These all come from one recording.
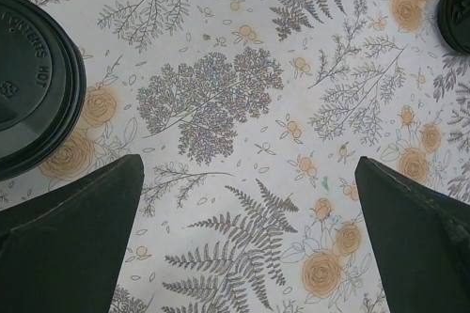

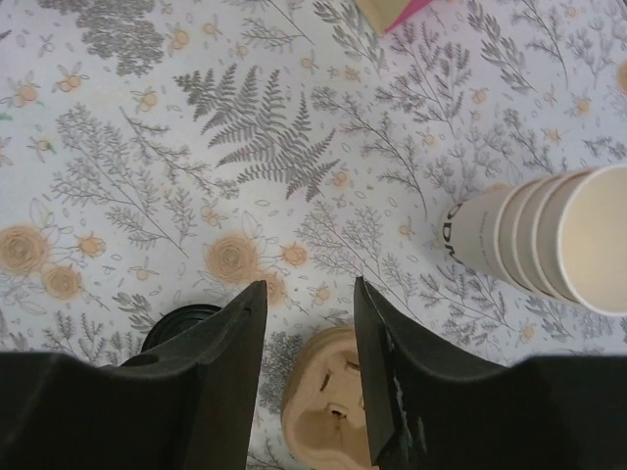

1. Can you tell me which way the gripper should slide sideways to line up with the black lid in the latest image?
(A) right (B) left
B
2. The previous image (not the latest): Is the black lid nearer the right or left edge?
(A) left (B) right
A
